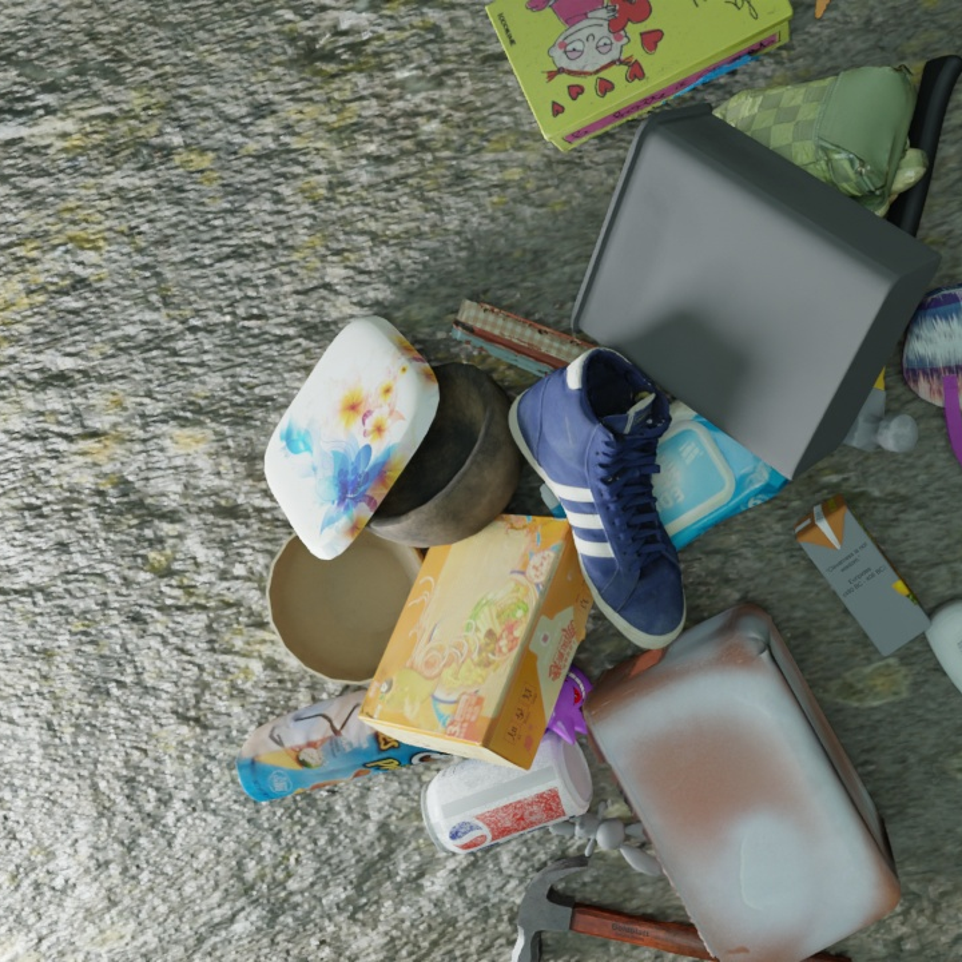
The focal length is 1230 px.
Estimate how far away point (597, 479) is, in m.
0.896
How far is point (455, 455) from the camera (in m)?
0.996
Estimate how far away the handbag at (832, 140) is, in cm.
97.5
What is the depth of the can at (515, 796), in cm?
108.0
